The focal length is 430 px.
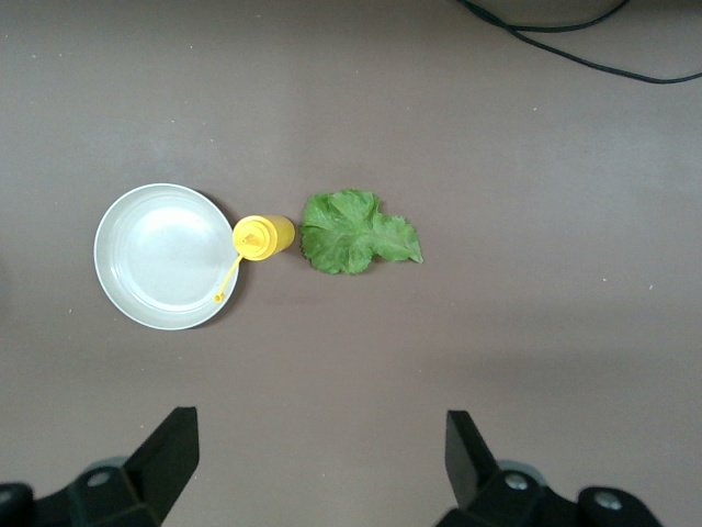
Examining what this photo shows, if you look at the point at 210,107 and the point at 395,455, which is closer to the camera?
the point at 210,107

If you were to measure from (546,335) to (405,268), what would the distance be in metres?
0.217

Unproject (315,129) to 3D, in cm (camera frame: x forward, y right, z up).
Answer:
(56.3, -5.1, 18.1)

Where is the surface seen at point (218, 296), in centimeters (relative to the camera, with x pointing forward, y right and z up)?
(56.6, -18.0, -4.2)

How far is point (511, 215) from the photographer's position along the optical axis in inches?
22.30

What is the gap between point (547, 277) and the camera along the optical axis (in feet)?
1.883

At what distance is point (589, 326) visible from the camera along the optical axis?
0.580 m

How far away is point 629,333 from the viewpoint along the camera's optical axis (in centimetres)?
57.9

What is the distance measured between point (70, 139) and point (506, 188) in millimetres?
597

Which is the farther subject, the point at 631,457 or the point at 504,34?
the point at 631,457

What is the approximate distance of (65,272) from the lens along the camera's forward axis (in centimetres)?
60.2

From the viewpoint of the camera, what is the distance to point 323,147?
0.566m

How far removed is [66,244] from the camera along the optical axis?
0.597 metres

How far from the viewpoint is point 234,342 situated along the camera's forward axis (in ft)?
1.985

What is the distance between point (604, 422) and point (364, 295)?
385 mm

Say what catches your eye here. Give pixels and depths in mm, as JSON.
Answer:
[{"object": "off-white plate", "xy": [165, 255], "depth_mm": 585}, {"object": "green lettuce leaf", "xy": [357, 232], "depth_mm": 557}, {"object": "yellow squeeze bottle", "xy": [264, 236], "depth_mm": 431}]

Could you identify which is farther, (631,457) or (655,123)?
(631,457)

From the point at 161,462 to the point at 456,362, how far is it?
0.517 metres
